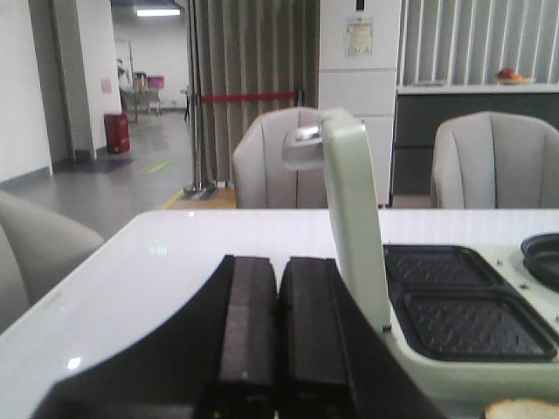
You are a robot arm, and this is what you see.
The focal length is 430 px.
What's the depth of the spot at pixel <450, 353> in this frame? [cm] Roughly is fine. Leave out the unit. 36
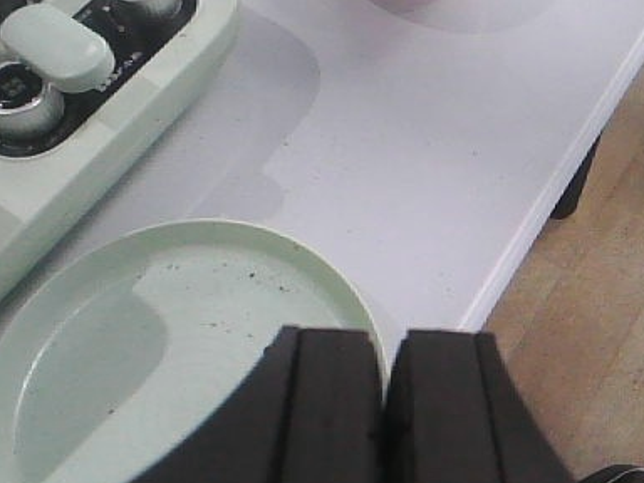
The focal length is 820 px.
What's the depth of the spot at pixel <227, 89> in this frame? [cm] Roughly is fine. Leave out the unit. 48
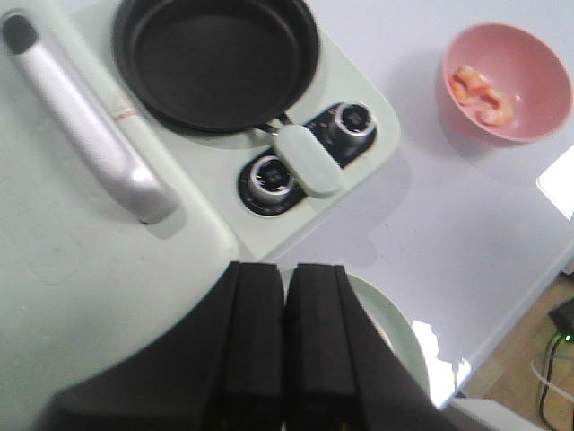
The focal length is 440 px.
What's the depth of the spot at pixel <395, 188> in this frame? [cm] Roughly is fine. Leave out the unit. 43
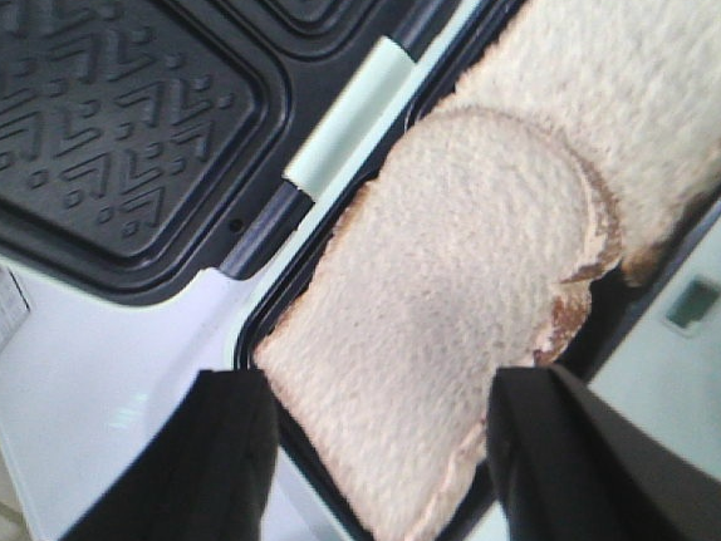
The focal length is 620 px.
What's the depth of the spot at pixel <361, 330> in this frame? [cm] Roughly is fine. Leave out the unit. 23
